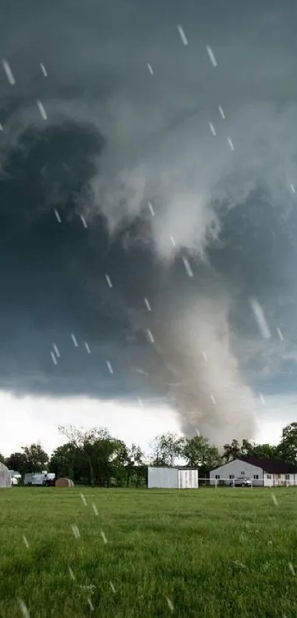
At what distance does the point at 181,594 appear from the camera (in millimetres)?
8734

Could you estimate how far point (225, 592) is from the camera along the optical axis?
8.85 meters

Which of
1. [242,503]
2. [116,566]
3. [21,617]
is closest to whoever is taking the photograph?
[21,617]

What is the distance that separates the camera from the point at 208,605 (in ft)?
26.6

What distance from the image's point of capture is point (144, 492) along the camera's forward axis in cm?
5975

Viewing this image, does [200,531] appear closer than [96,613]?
No

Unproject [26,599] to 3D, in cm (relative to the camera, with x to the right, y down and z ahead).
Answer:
(-175, 417, 845)

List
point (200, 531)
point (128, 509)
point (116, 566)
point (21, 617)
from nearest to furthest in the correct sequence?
point (21, 617), point (116, 566), point (200, 531), point (128, 509)

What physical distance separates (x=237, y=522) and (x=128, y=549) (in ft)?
22.0

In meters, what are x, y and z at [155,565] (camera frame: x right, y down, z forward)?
(0.12, 4.63, 10.65)

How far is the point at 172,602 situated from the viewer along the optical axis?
8.39 metres

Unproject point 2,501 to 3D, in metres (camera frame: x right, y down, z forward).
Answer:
(-9.20, 12.13, 37.19)

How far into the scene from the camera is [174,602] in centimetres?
836

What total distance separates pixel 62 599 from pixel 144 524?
9641 mm

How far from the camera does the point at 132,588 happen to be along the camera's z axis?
29.5 ft

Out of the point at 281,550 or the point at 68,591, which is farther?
the point at 281,550

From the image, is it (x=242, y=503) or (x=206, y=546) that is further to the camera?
(x=242, y=503)

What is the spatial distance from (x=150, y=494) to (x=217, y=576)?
42680 mm

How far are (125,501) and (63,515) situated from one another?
13.0m

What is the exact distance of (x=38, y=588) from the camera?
9078 mm

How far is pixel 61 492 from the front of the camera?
194 ft

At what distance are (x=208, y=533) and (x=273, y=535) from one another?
1.66 m

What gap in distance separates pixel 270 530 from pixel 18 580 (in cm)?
849
